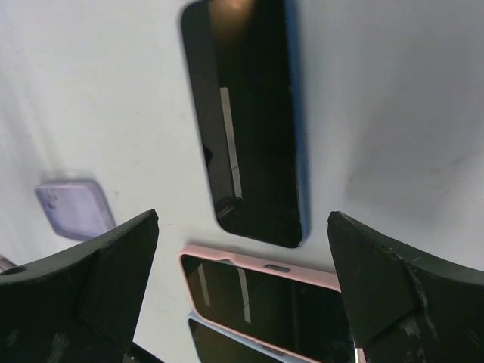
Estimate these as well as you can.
* **L/R of the pink phone case at (316, 277) w.r.t. gripper:** Right.
* **depth reading for the lilac case at (74, 206):** 0.36 metres.
* **the dark phone at (237, 51) ahead of fingertips along the gripper's axis:** 0.07 metres.
* **lateral correction for the lilac case at (74, 206):** Left.
